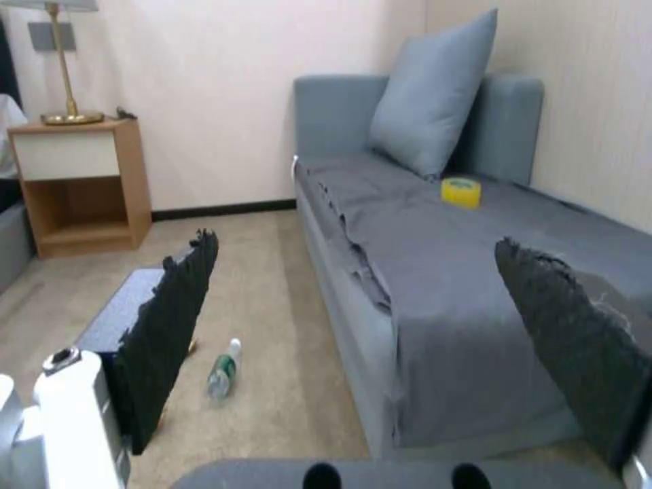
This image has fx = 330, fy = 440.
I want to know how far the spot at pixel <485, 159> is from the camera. Maybe 1.24 m.
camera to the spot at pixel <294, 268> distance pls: Looks like 1.44 m.
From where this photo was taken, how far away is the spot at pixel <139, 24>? 1.63 m.
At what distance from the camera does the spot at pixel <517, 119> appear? It's roughly 1.14 m from the lens.
